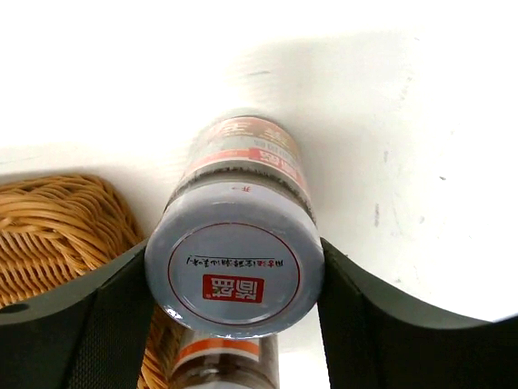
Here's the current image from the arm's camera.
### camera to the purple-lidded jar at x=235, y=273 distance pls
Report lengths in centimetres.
The depth is 11.7 centimetres.

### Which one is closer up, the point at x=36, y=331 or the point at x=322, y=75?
The point at x=36, y=331, I think.

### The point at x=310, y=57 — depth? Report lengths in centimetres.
Approximately 18.0 centimetres.

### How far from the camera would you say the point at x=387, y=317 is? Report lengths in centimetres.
Roughly 7.0 centimetres from the viewpoint.

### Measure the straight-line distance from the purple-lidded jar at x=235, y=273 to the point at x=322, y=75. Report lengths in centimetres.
Estimated: 11.7 centimetres.

